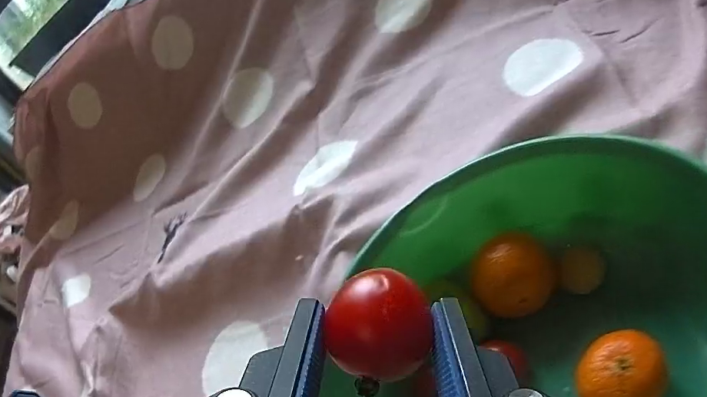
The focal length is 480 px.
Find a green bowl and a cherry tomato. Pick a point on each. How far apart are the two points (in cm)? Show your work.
Green bowl: at (698, 269), depth: about 18.9 cm
Cherry tomato: at (379, 321), depth: about 11.0 cm
Difference in the image plane: about 15.4 cm
Depth difference = 18.9 - 11.0 = 7.9 cm
Distance = sqrt(difference in the image plane^2 + depth difference^2) = sqrt(15.4^2 + 7.9^2) = 17.3 cm
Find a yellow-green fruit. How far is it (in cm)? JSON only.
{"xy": [583, 266], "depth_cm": 23.1}
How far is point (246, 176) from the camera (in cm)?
44.8
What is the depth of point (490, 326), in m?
0.245
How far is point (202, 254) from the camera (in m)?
0.383
